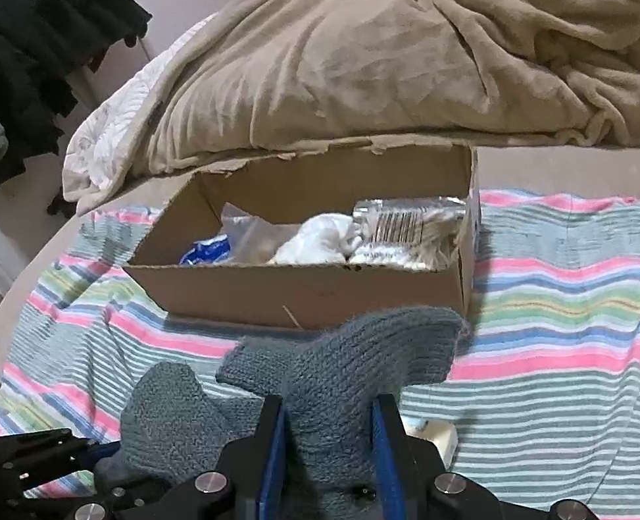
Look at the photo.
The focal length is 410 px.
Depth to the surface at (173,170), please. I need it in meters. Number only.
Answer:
0.676
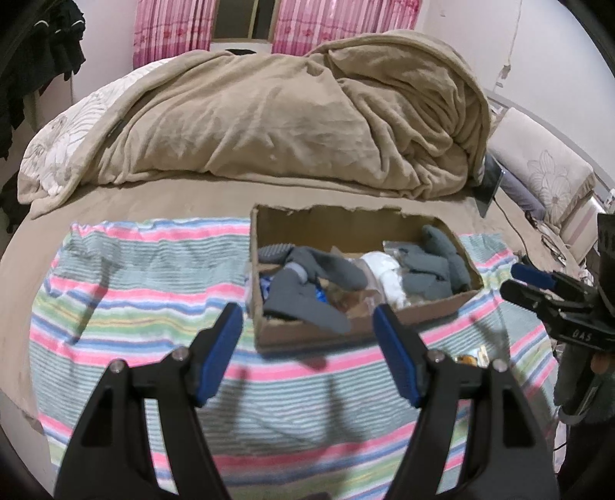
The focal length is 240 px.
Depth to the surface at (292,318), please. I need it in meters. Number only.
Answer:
0.161
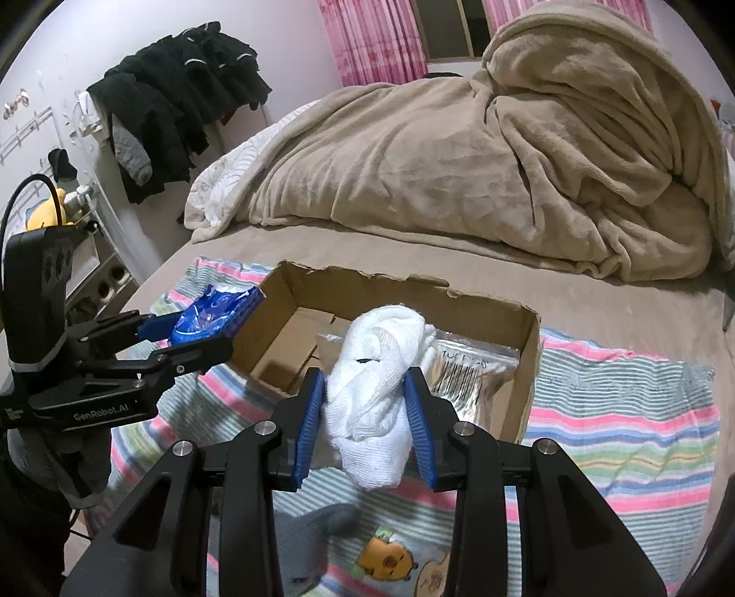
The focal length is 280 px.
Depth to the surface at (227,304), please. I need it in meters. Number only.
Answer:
0.181
